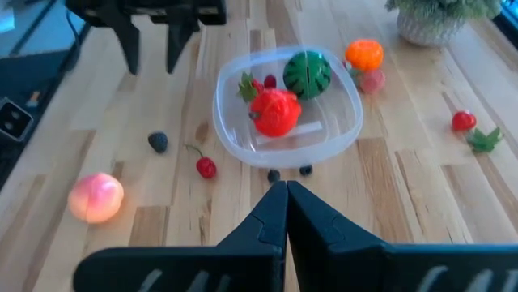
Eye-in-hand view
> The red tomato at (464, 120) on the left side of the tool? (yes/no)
no
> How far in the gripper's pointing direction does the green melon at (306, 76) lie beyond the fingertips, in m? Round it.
Approx. 0.25 m.
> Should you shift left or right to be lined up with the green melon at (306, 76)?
Right, that's it.
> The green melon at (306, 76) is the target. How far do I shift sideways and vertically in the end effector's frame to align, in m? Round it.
Move the gripper 0.04 m right and 0.02 m up.
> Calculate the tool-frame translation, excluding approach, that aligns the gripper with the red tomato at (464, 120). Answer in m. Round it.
The in-plane displacement from the gripper axis to the red tomato at (464, 120) amounts to 0.24 m right and 0.03 m down.
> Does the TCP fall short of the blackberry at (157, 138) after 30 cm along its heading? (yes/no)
no
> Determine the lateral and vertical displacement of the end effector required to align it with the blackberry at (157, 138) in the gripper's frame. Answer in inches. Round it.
To line the gripper up with the blackberry at (157, 138) in its own frame, it should move 6 in left and 2 in down.
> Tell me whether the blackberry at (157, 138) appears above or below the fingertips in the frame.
In the frame, the blackberry at (157, 138) is above the fingertips.
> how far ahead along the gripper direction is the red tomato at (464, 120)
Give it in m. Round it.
The red tomato at (464, 120) is 0.22 m ahead.
